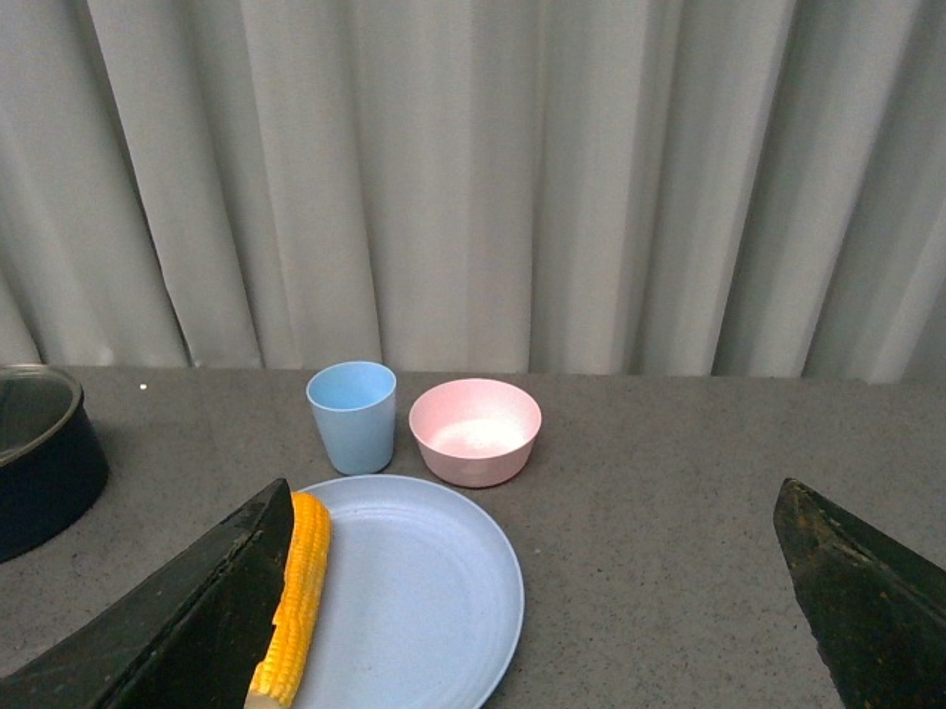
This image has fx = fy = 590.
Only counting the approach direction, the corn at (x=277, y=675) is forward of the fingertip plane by 0.123 m.
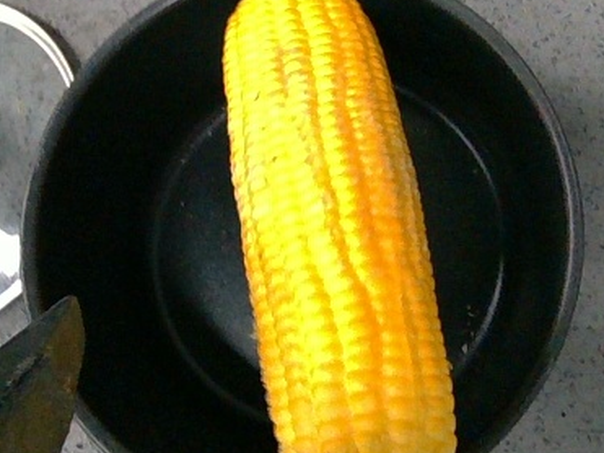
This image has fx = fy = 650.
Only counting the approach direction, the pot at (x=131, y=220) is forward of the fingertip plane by 0.146 m.
